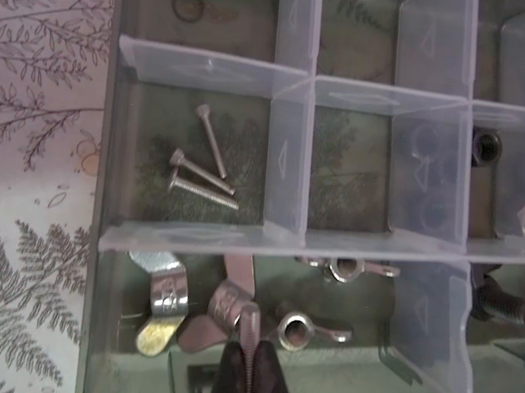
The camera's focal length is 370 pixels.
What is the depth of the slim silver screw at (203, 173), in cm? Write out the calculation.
Physical size ≈ 3.4 cm
Endpoints: (172, 155), (234, 192)
Apparent size = √((234 − 172)² + (192 − 155)²) = 72 px
Depth = focal length × physical size ÷ apparent size = 370 × 3.4 ÷ 72 = 17.5 cm
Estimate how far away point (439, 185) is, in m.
0.17
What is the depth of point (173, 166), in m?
0.18
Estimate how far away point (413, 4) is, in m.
0.20
